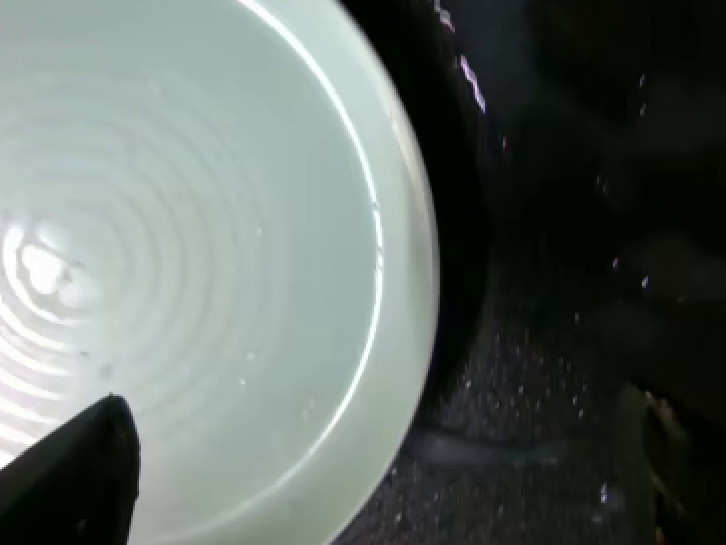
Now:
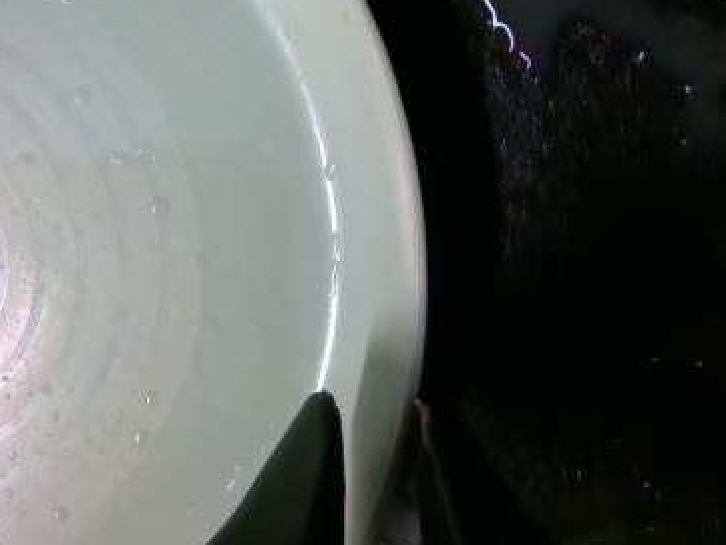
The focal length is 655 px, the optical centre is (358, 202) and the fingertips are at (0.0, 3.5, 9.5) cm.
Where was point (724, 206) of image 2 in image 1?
[630, 232]
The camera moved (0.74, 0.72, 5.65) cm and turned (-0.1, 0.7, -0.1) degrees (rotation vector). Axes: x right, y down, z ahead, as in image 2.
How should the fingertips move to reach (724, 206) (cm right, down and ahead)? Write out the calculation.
In image 1: (630, 232)
Lens distortion: small
With the camera's turn undone = (630, 232) rotated by (0.1, -0.7, 0.1) degrees = (621, 231)
Shift in x = 621 − 724 = -103 px
Pixels from centre = 621 − 358 = 263 px
Depth = (focal length × move right − pixels from centre × move ahead) ÷ shift = (655 × 0.74 − 263 × 5.65) ÷ (-103) = (484.7 − 1485.95) ÷ (-103) = -1001.25 ÷ (-103) = 9.7 cm
Right of the camera = (x − centre x) × depth ÷ focal length = (724 − 358) × 9.7 ÷ 655 = 5.4 cm
Down from the camera = (y − centre y) × depth ÷ focal length = (206 − 202) × 9.7 ÷ 655 = 0.1 cm
From the fingertips = (right, down, depth) − fingertips = (5.4, 0.1, 9.7) − (0.0, 3.5, 9.5) = (5.4, -3.4, 0.2) cm
Would closing now pinch that exact spot? no
